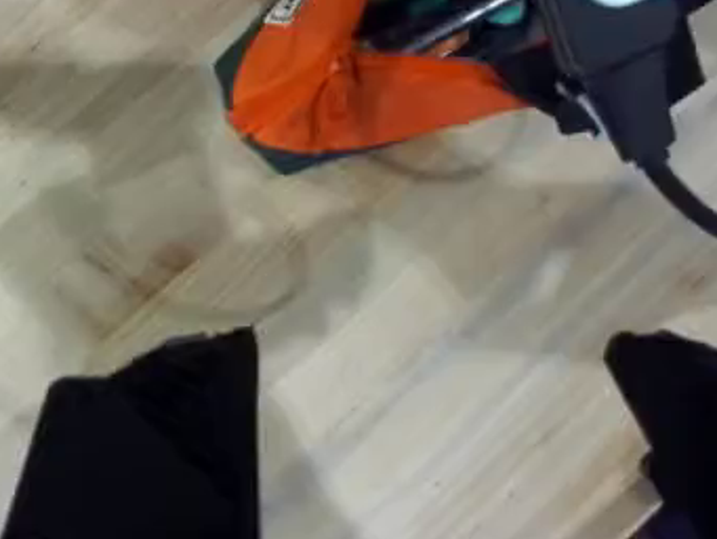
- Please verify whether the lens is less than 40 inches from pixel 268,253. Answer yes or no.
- yes
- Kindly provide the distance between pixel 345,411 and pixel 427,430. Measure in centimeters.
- 5.9 centimeters
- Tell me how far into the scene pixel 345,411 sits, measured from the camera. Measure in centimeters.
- 48.7 centimeters
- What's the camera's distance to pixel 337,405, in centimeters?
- 48.4 centimeters
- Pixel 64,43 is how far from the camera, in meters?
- 0.405 meters
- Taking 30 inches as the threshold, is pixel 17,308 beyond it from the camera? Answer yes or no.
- no
